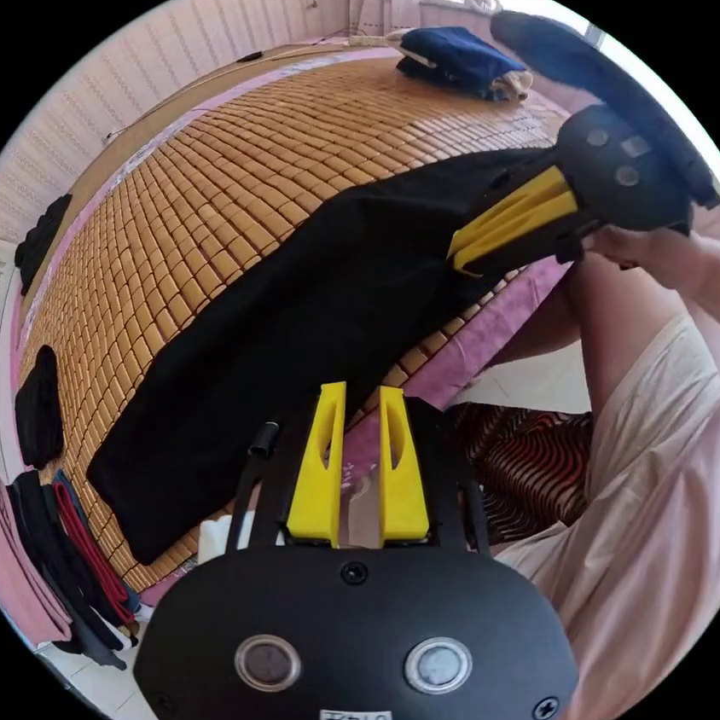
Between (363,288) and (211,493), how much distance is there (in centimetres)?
27.8

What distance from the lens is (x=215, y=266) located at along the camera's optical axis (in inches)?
10.85

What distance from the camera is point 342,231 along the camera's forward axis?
0.772ft

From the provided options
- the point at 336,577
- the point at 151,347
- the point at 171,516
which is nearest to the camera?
the point at 336,577

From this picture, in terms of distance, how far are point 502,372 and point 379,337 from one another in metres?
0.88

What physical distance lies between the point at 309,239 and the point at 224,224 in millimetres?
172

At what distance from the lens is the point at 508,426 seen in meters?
0.43

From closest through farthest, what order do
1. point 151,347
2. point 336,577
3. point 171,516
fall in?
1. point 336,577
2. point 171,516
3. point 151,347

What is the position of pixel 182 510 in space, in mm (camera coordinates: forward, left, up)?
(208, 220, -177)

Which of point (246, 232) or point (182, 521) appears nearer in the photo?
point (182, 521)

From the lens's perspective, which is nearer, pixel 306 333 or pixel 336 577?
pixel 336 577

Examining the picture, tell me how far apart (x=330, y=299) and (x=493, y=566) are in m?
0.23

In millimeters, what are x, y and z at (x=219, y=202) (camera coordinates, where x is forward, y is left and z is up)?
(311, 228, 264)

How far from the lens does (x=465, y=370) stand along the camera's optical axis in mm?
273

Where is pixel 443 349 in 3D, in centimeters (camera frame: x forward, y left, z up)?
(24.5, -8.8, 1.2)

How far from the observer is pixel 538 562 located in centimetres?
15.1

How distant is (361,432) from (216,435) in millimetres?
156

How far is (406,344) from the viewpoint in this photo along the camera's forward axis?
237mm

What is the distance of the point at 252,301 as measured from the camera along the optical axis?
0.23 metres

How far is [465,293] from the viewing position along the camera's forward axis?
0.24 metres

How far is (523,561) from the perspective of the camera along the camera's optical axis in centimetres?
16.3

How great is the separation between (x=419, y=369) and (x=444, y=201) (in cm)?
21.1
